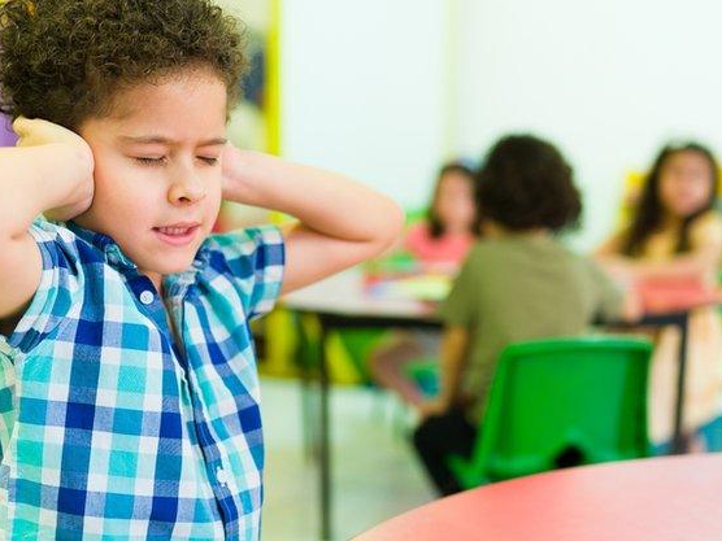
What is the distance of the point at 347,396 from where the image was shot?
4583 millimetres

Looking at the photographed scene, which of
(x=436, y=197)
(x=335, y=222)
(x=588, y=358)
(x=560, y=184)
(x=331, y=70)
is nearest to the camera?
(x=335, y=222)

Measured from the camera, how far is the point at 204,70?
100cm

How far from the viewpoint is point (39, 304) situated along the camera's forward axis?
88 cm

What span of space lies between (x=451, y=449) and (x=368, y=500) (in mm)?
794

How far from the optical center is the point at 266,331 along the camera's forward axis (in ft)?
15.8

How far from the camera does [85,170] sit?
929 mm

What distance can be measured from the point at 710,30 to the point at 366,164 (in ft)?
5.85

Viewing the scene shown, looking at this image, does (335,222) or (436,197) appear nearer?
(335,222)

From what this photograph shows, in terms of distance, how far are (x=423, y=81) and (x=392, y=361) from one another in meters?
2.46

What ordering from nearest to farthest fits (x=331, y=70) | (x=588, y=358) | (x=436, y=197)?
(x=588, y=358)
(x=436, y=197)
(x=331, y=70)

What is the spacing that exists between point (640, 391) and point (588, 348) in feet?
0.46

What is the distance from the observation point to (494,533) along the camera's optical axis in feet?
3.13

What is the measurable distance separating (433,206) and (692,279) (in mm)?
1020

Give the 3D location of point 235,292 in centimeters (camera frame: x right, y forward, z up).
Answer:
(-13, 113, -2)

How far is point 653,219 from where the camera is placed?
3727 mm

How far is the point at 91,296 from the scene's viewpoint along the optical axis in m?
0.96

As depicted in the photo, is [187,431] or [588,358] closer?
[187,431]

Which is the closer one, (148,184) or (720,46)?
(148,184)

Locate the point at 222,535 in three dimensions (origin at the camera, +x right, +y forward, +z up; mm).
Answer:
(-127, 997, -244)

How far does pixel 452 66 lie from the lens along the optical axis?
5828mm

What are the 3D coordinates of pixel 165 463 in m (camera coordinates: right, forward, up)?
(-0.17, 0.96, -0.17)

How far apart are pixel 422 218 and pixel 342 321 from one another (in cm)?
158
